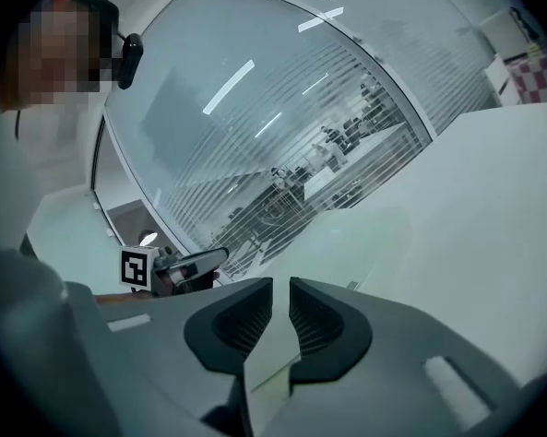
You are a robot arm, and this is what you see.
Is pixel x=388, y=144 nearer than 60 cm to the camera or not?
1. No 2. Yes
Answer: 2
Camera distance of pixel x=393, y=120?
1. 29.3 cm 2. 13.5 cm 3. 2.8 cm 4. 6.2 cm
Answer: 1
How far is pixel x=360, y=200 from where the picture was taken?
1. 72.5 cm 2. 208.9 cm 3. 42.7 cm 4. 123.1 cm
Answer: 3
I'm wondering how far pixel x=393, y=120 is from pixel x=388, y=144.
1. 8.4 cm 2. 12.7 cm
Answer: 1
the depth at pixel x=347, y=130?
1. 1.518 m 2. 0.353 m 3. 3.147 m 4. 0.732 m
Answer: 2
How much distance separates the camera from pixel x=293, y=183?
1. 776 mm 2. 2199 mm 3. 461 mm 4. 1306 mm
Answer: 3
